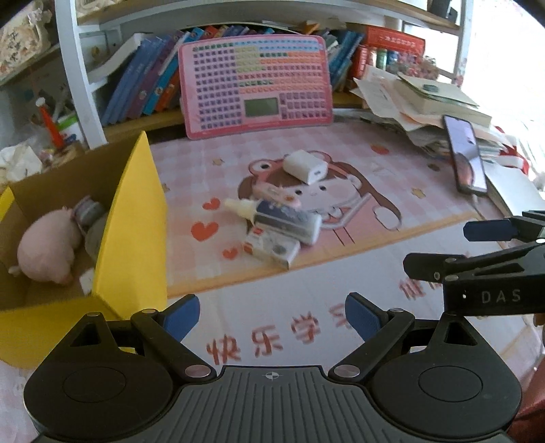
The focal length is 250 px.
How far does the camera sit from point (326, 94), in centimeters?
roughly 49.3 centimeters
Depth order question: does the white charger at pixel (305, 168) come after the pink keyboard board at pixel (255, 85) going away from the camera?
no
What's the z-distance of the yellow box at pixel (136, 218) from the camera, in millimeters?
roughly 194 millimeters
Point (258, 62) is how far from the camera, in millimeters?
roughly 438 millimeters
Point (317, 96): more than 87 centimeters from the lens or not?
no
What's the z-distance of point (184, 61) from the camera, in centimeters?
roughly 40.5 centimeters
